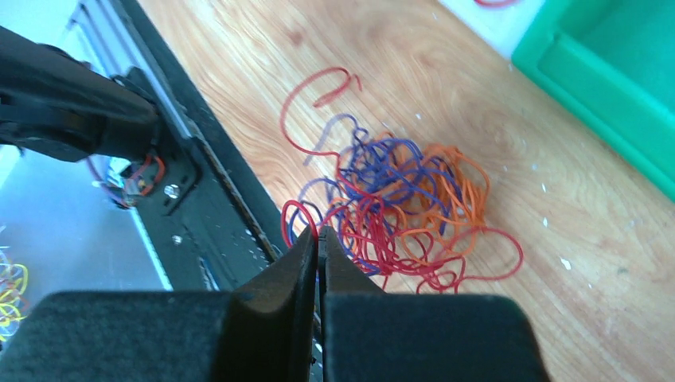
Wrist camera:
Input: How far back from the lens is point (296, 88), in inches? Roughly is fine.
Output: Around 12 in.
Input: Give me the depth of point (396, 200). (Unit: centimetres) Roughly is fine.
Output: Around 25 cm.
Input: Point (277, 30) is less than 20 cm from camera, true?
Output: No.
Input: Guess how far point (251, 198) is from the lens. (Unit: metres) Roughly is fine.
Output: Around 0.34 m.
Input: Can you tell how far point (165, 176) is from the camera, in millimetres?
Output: Around 376 mm.
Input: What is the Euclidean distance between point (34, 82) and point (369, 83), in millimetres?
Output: Around 220 mm.
